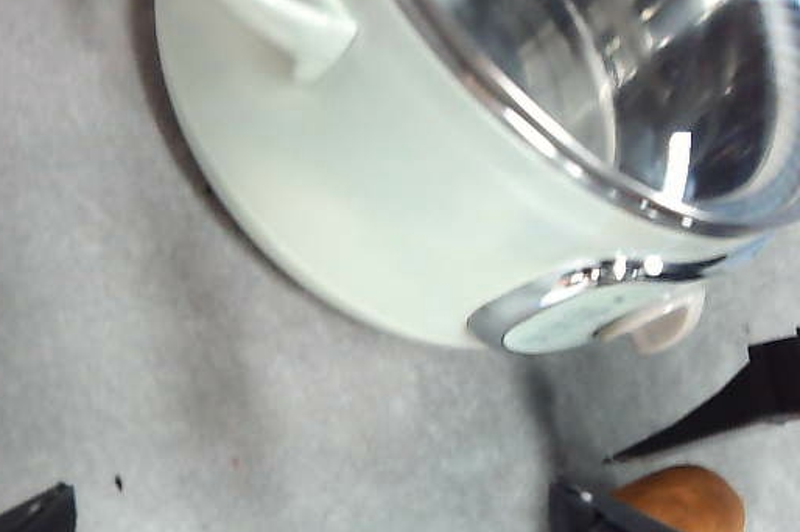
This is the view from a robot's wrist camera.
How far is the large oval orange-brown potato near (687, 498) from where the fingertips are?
~25.6 cm
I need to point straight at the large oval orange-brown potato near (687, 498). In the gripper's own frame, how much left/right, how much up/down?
16.9 cm to the right, 10.0 cm down
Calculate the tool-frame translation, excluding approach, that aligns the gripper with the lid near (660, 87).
16.1 cm to the right, 7.5 cm up
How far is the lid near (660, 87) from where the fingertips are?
~29.8 cm
